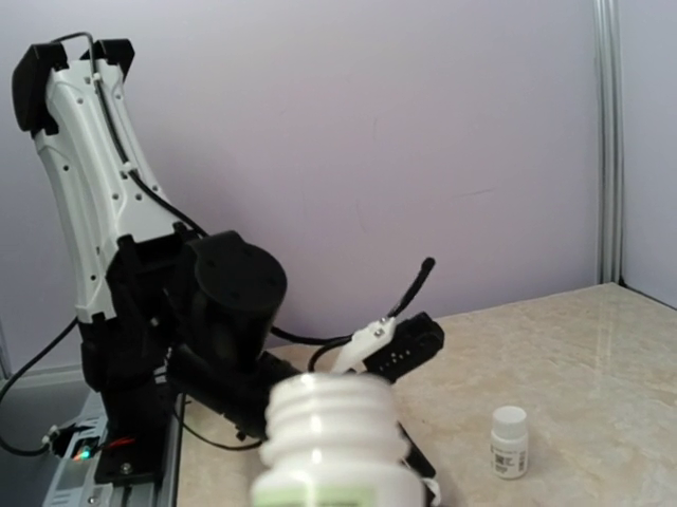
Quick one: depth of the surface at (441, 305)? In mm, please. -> The distance from the camera to the surface at (441, 305) is 866 mm.
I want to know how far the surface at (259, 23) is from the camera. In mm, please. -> From the viewpoint of this photo, the surface at (259, 23) is 701 mm away.
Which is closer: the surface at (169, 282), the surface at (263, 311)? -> Between the surface at (169, 282) and the surface at (263, 311), the one that comes first in depth is the surface at (263, 311).
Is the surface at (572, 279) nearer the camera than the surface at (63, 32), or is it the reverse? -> In this photo, of the surface at (572, 279) and the surface at (63, 32), the one closer to the camera is the surface at (63, 32).
